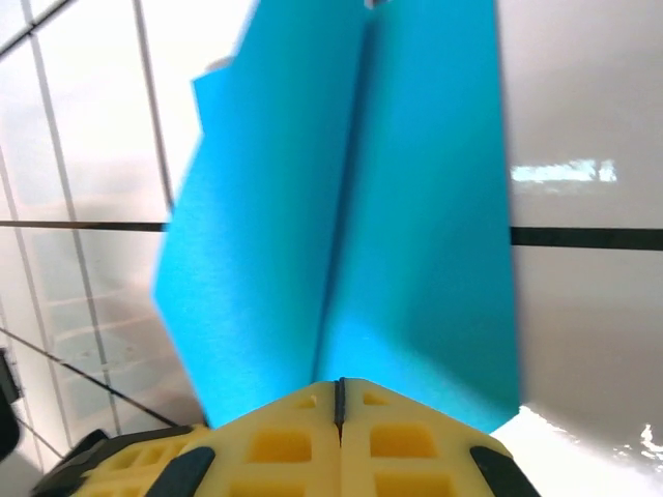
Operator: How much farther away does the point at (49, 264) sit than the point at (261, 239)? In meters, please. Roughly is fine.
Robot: About 0.16 m.
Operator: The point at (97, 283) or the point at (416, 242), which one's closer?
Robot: The point at (416, 242).
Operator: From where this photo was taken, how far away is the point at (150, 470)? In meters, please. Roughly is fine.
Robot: About 0.14 m.
